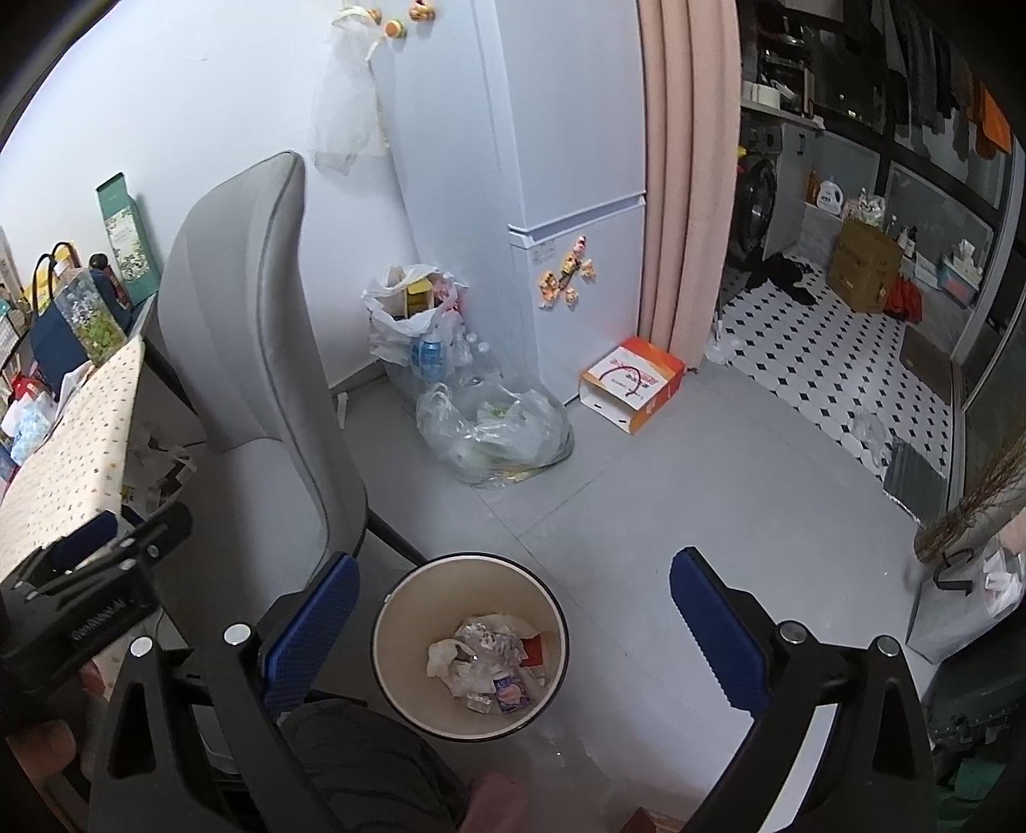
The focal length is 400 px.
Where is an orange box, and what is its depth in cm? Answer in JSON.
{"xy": [632, 383], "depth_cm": 108.8}
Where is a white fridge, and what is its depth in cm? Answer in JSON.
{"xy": [514, 105], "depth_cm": 51.4}
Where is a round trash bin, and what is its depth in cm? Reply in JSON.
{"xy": [447, 591], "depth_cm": 55.0}
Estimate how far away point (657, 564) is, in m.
0.86
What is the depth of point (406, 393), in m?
1.23
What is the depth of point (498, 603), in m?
0.59
